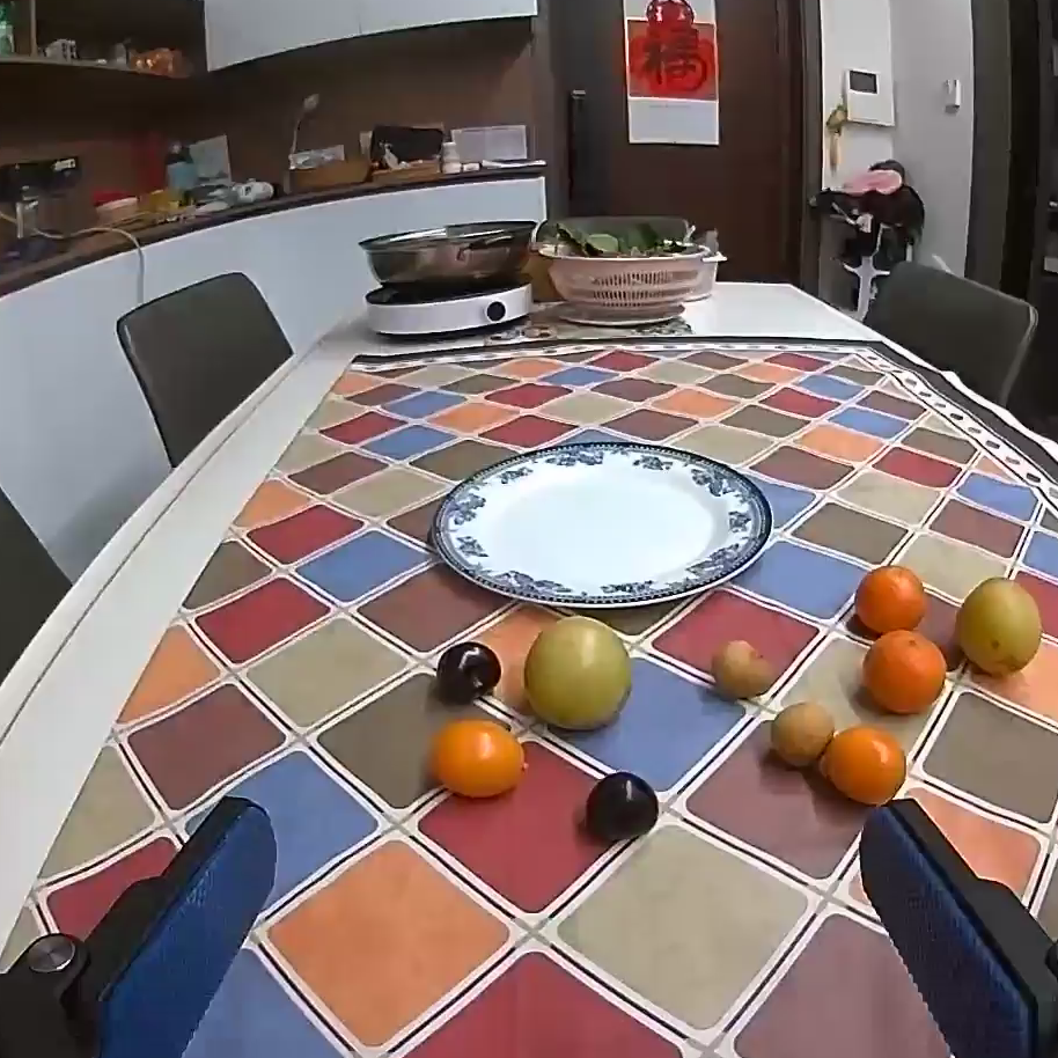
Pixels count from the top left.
**To grasp the big green-yellow fruit at <578, 675>, what opening width is needed?**
About 1.8 inches.

**In this image, is the orange fruit at <475, 758> narrower than 3 inches? (yes/no)**
Yes.

**Depth of the orange fruit at <475, 758> from the viewer?**
About 10.9 inches.

**Which sits in front relative to the camera, the big green-yellow fruit at <578, 675> or the blue-rimmed white plate at <565, 523>?**
The big green-yellow fruit.

**I need the actual distance from the blue-rimmed white plate at <565, 523> to the orange fruit at <475, 758>, not the on-screen one.**
About 9.1 inches.

